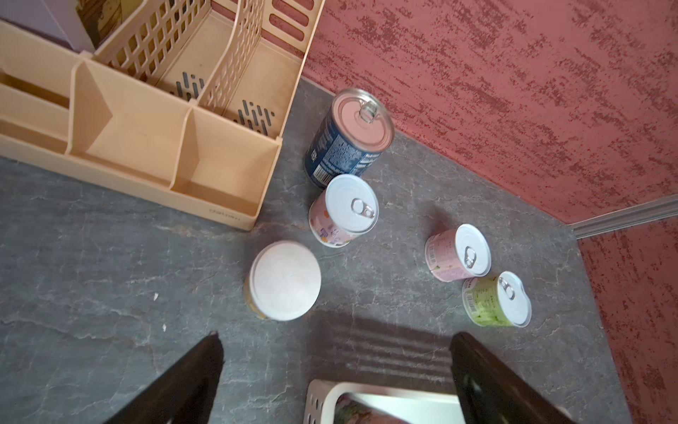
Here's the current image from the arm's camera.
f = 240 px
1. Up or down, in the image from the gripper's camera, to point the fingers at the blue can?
up
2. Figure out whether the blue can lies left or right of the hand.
right
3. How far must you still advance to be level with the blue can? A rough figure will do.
approx. 215 mm
